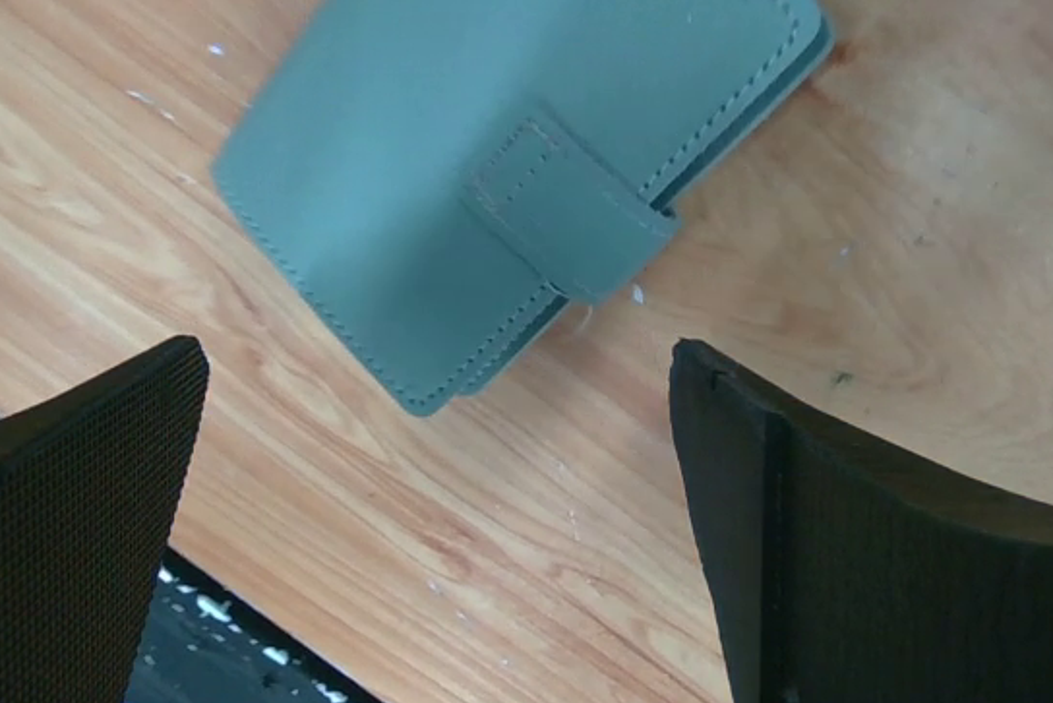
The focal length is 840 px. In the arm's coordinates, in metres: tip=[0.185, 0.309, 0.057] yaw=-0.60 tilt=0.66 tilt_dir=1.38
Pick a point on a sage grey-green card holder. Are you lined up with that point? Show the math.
Sage grey-green card holder: pixel (558, 41)
Going straight down, the gripper lands at: (453, 344)
Error right in the image ~ 0.019 m
Error up in the image ~ 0.055 m
Image right, in the arm's axes = (cos(yaw), sin(yaw)) = (cos(-0.60), sin(-0.60)) = (0.825, -0.565)
Image up, in the arm's axes = (-sin(yaw), cos(yaw)) = (0.565, 0.825)
Move = error right * image right + error up * image up = 0.019 * (0.825, -0.565) + 0.055 * (0.565, 0.825) = (0.047, 0.035) m
Target = tip + move = (0.185, 0.309) + (0.047, 0.035) = (0.232, 0.344) m
Length of the move = sqrt(0.047**2 + 0.035**2) = 0.059 m
Lined up (within 0.02 m)? 0.059 >= 0.02, so no
